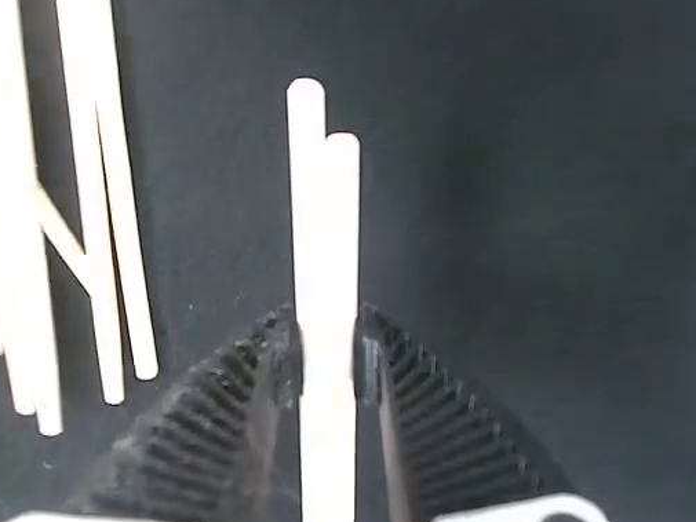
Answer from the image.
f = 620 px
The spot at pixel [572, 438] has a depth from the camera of 0.21 m.
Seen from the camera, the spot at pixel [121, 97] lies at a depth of 0.16 m.
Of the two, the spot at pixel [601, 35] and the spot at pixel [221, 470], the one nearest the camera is the spot at pixel [221, 470].
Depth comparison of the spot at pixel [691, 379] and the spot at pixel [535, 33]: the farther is the spot at pixel [691, 379].
